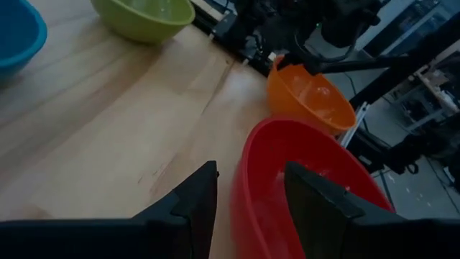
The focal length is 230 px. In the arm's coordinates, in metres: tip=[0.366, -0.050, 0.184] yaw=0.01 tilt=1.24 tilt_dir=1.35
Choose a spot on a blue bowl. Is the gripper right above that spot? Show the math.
Blue bowl: pixel (23, 28)
Going straight down, the gripper lands: below the image
Error right in the image ≈ -0.202 m
Error up in the image ≈ 0.196 m
Image right, in the arm's axes = (cos(yaw), sin(yaw)) = (cos(0.01), sin(0.01)) = (1.000, 0.010)
Image up, in the arm's axes = (-sin(yaw), cos(yaw)) = (-0.010, 1.000)
Move = error right × image right + error up × image up = -0.202 × (1.000, 0.010) + 0.196 × (-0.010, 1.000) = (-0.204, 0.194) m
Target = tip + move = (0.366, -0.050) + (-0.204, 0.194) = (0.162, 0.144) m
Distance to move = √((-0.204)² + 0.194²) = 0.282 m
Lined up (within 0.02 m)? 0.282 ≥ 0.02, so no
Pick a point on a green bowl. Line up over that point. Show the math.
Green bowl: pixel (147, 20)
Going straight down, the gripper lands: below the image
Error right in the image ≈ -0.103 m
Error up in the image ≈ 0.312 m
Image right, in the arm's axes = (cos(yaw), sin(yaw)) = (cos(0.01), sin(0.01)) = (1.000, 0.010)
Image up, in the arm's axes = (-sin(yaw), cos(yaw)) = (-0.010, 1.000)
Move = error right × image right + error up × image up = -0.103 × (1.000, 0.010) + 0.312 × (-0.010, 1.000) = (-0.106, 0.311) m
Target = tip + move = (0.366, -0.050) + (-0.106, 0.311) = (0.260, 0.261) m
Distance to move = √((-0.106)² + 0.311²) = 0.329 m
Already lined up (within 0.02 m)? 0.329 ≥ 0.02, so no
